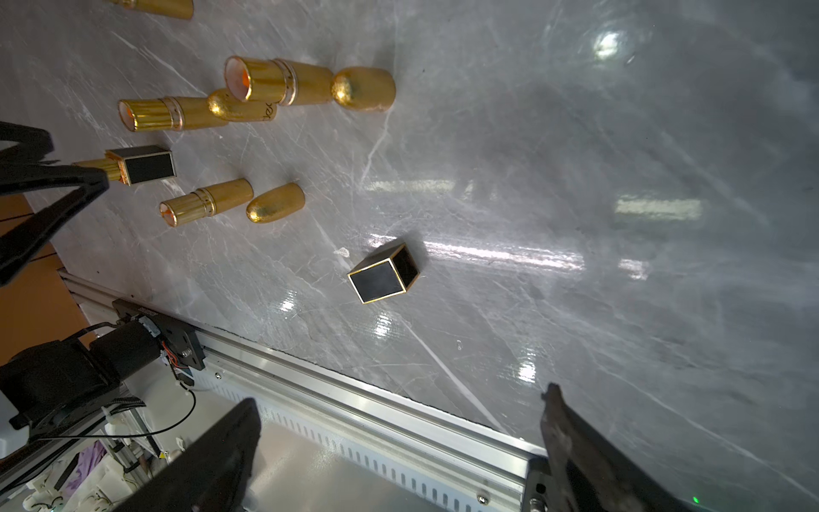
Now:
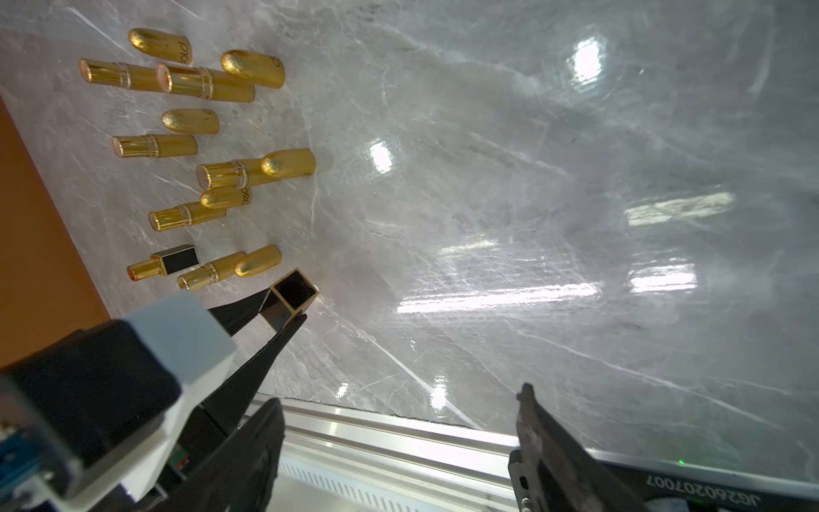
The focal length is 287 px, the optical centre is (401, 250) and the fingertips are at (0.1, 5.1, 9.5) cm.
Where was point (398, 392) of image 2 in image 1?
[421, 380]
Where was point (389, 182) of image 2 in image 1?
[503, 159]
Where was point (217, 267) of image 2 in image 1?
[215, 196]
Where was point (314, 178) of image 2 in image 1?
[386, 117]
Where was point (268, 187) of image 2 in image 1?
[307, 108]
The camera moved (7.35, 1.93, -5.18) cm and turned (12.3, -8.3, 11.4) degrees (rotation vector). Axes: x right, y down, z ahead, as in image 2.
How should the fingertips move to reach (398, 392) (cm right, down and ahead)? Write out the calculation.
Same point in image 1: (421, 380)
Lens distortion: small
Corrected for the turn = (421, 380) rotated by (-12.3, 8.3, -11.4) degrees = (506, 456)
Parallax in x = 506 − 398 = 108 px
Pixels from centre = 506 − 401 = 105 px
Depth = (focal length × move right − pixels from centre × move ahead) ÷ parallax = (287 × 7.35 − 105 × (-5.18)) ÷ 108 = (2109.45 − (-543.9)) ÷ 108 = 2653.35 ÷ 108 = 24.6 cm
Right of the camera ≈ -0.2 cm
Down from the camera ≈ 11.3 cm
From the fingertips = (right, down, depth) − fingertips = (-0.2, 11.3, 24.6) − (0.1, 5.1, 9.5) = (-0.3, 6.2, 15.1) cm
Between the fingers? no
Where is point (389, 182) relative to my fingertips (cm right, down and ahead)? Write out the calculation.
Same point in image 1: (503, 159)
Lens distortion: small
Corrected for the turn = (503, 159) rotated by (-12.3, 8.3, -11.4) degrees = (531, 198)
Parallax in x = 531 − 389 = 142 px
Pixels from centre = 531 − 401 = 130 px
Depth = (focal length × move right − pixels from centre × move ahead) ÷ parallax = (287 × 7.35 − 130 × (-5.18)) ÷ 142 = (2109.45 − (-673.4)) ÷ 142 = 2782.85 ÷ 142 = 19.6 cm
Right of the camera ≈ -0.8 cm
Down from the camera ≈ -4.3 cm
From the fingertips = (right, down, depth) − fingertips = (-0.8, -4.3, 19.6) − (0.1, 5.1, 9.5) = (-0.9, -9.4, 10.1) cm
Between the fingers? no
